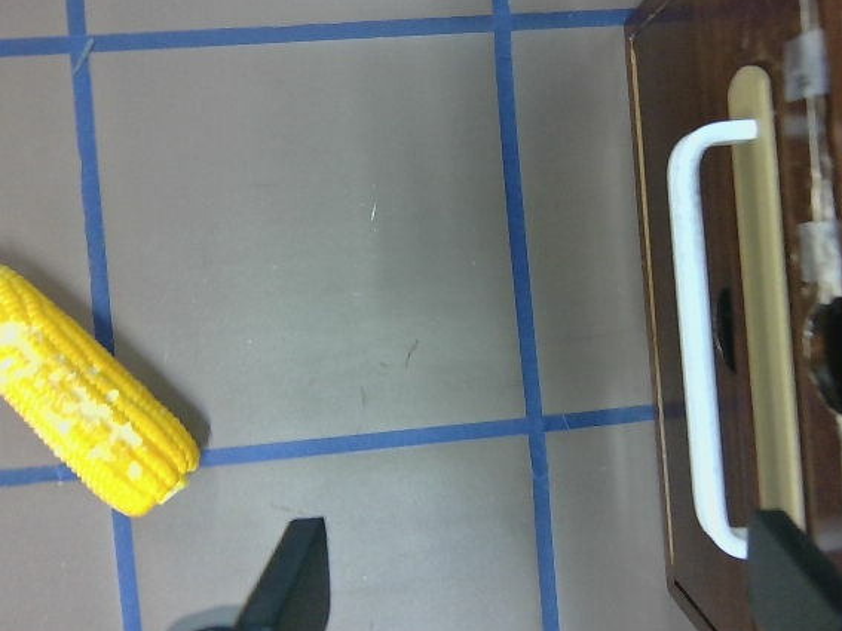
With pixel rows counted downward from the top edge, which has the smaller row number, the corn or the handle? The corn
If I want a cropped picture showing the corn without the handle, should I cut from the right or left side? Right
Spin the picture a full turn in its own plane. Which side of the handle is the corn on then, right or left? Left
